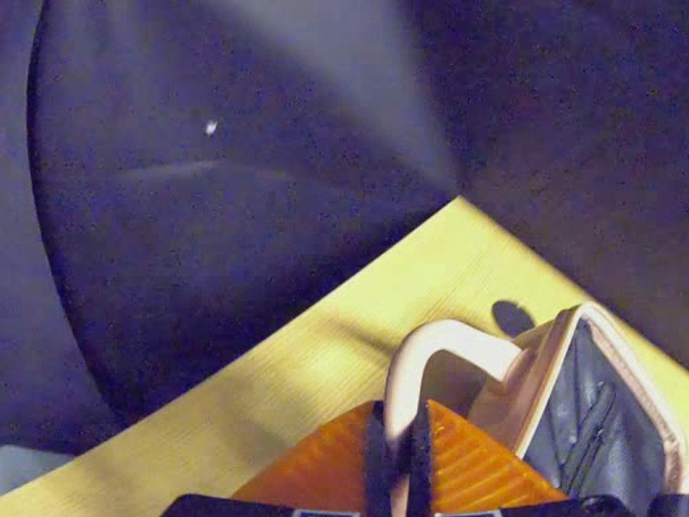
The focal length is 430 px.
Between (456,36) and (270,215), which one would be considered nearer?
(456,36)

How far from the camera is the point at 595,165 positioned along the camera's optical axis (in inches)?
12.60

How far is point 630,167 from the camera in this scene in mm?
295

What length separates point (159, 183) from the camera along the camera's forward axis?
40.8 cm

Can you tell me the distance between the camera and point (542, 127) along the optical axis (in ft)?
1.089

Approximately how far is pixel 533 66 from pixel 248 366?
33.7 centimetres

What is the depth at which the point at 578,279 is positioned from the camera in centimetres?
43.9

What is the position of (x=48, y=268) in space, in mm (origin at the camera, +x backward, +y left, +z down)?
(-398, 338, 25)

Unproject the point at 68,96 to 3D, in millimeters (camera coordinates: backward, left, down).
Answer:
(-302, 260, -154)

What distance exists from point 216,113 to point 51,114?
169mm

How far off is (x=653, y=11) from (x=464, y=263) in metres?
0.311

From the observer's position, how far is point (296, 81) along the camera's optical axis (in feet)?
1.200

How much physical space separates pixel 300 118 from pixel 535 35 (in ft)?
0.786

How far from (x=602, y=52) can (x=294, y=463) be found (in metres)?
0.340

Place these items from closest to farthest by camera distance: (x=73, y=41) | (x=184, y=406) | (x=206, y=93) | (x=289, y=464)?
1. (x=289, y=464)
2. (x=184, y=406)
3. (x=73, y=41)
4. (x=206, y=93)

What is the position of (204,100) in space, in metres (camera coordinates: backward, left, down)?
(-0.359, 0.136, -0.164)

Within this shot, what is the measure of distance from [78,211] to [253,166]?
202 millimetres

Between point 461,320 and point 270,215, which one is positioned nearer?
point 461,320

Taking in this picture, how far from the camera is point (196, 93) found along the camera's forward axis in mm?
351

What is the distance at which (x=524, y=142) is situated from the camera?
1.180 ft

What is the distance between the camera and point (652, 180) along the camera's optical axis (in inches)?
11.31

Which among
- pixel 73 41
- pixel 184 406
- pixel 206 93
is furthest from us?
pixel 206 93

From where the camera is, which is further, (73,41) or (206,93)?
(206,93)
